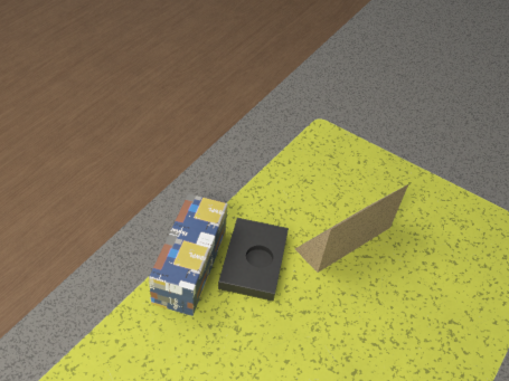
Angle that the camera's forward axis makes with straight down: 43 deg
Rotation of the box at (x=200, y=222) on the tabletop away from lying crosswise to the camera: 75 deg
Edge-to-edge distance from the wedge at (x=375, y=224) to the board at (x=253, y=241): 1 cm
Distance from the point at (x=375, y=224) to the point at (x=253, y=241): 15 cm
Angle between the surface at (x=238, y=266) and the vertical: 90 deg
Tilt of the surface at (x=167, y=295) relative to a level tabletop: 90 deg
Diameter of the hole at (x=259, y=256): 3 cm
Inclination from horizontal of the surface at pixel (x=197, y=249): 0 deg
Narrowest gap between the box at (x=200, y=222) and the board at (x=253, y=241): 1 cm
